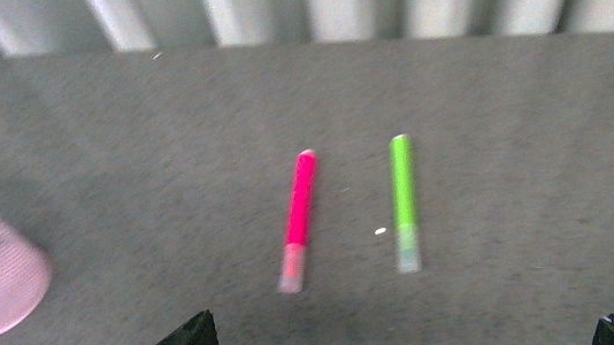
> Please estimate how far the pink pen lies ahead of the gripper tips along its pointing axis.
0.236 meters
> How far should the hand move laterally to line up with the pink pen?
left by 0.059 meters
